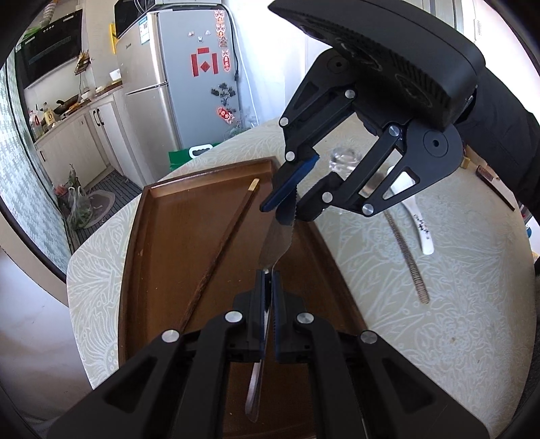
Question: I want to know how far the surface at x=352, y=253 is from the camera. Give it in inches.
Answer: 7.2 inches

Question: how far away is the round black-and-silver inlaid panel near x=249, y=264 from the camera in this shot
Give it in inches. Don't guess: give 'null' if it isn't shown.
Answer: null

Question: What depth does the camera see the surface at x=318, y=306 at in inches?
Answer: 5.6 inches

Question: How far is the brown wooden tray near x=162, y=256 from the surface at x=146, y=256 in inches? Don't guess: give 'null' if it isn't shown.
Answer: 0.7 inches

